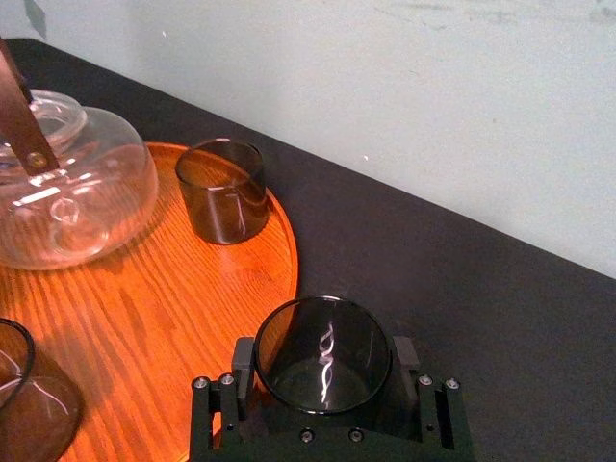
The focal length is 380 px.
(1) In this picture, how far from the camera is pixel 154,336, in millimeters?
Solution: Around 244 millimeters
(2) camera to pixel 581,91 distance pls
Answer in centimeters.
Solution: Around 24.2 centimeters
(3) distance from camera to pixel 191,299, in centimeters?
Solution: Around 26.5 centimeters
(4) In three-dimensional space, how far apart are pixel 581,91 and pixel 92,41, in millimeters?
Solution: Around 631 millimeters
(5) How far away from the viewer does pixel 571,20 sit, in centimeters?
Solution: Around 22.6 centimeters
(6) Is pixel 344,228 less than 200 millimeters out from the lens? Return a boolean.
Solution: False
